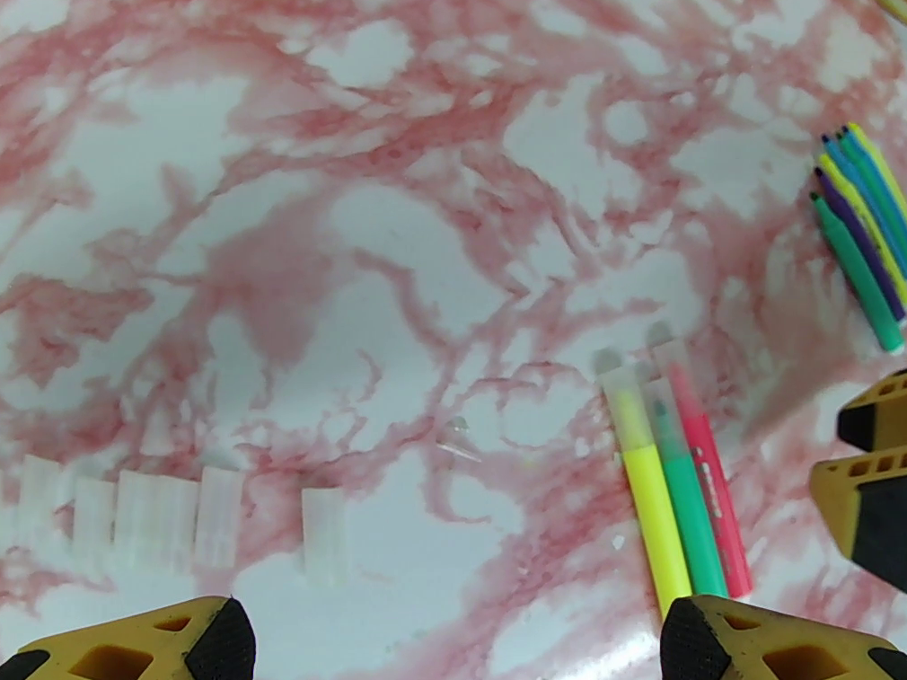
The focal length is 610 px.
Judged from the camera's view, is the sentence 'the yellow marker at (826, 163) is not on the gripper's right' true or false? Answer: False.
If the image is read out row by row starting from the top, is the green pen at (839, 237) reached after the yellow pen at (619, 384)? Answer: No.
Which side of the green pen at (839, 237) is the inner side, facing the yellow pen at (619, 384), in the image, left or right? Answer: Left.
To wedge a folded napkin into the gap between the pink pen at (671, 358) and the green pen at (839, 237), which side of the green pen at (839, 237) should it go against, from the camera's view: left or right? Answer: Left.
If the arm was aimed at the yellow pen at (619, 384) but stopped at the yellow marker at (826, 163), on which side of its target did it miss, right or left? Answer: Right.
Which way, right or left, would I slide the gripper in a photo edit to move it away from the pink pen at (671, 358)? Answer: Left.
